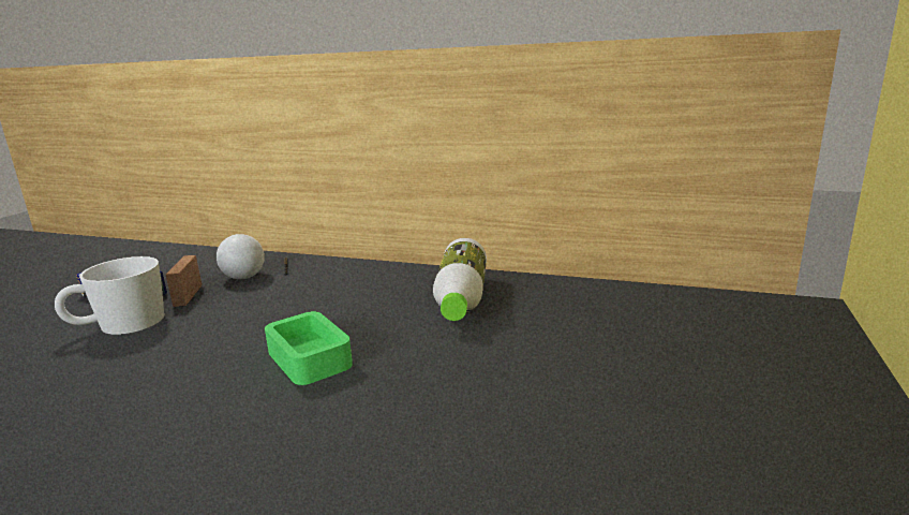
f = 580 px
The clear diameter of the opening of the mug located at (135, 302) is 3 inches.
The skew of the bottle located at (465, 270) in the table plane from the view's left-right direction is 84 degrees.
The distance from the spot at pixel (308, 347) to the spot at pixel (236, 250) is 10 inches.
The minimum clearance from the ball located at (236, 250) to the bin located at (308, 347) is 8 inches.
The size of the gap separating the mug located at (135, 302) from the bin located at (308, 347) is 7 inches.
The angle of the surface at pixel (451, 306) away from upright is 0 degrees.
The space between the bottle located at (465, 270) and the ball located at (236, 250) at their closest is 11 inches.
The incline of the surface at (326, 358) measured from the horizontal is 90 degrees.
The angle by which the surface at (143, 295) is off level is 85 degrees.
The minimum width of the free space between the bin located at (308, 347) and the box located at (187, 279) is 8 inches.
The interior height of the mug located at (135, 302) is 3 inches.
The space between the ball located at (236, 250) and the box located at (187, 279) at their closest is 1 inch.
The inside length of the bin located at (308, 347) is 3 inches.
